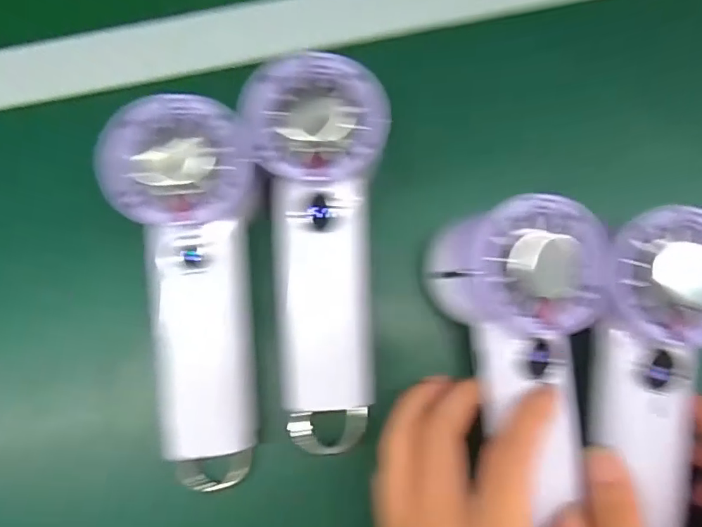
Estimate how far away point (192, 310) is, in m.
0.244
